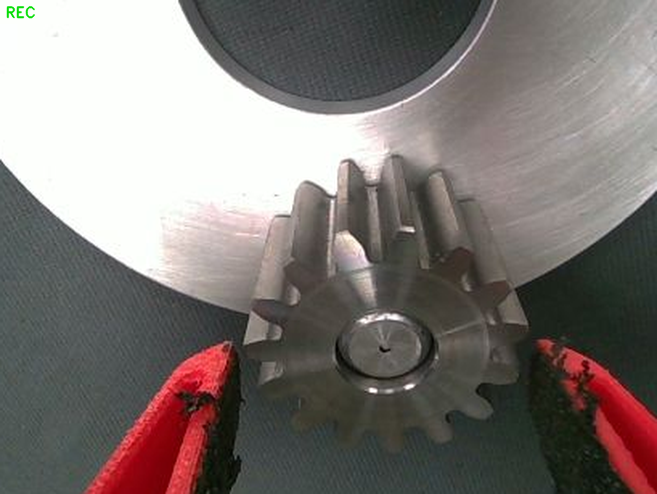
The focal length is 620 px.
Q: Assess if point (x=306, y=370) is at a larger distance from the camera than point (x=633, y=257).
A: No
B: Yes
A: A
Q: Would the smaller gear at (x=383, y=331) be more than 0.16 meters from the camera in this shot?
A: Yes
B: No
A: B
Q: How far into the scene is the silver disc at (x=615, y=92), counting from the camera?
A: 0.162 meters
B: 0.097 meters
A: B
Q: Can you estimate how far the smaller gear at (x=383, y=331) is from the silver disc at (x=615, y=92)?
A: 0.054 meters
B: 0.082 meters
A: A
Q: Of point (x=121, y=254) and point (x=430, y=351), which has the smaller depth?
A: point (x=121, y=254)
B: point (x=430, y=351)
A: B
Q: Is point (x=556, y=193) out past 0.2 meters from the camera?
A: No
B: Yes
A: A
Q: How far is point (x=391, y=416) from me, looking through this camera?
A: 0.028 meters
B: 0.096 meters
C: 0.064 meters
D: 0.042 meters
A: B
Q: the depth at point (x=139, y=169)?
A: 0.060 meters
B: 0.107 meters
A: B
